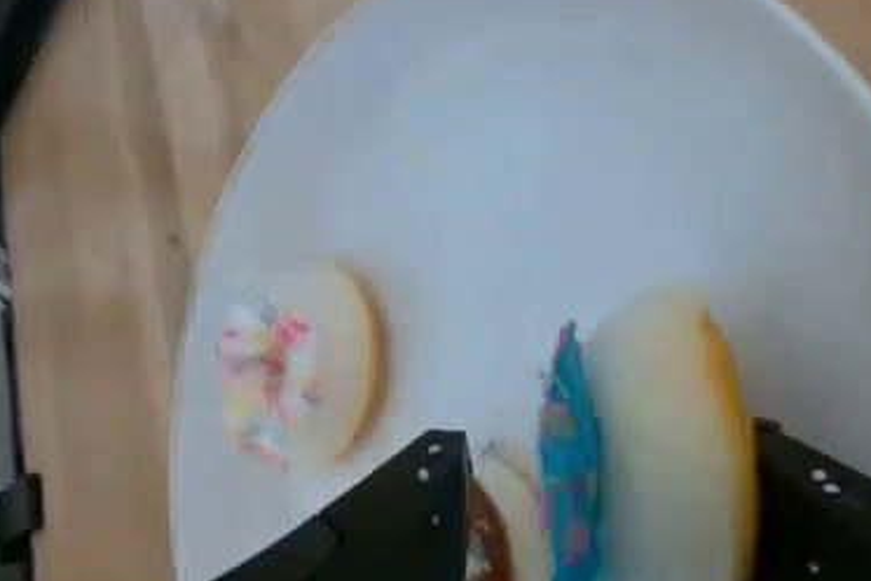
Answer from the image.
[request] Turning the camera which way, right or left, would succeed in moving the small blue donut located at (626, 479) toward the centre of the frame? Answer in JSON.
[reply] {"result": "right"}
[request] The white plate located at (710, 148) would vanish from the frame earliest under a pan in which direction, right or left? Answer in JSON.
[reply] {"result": "left"}
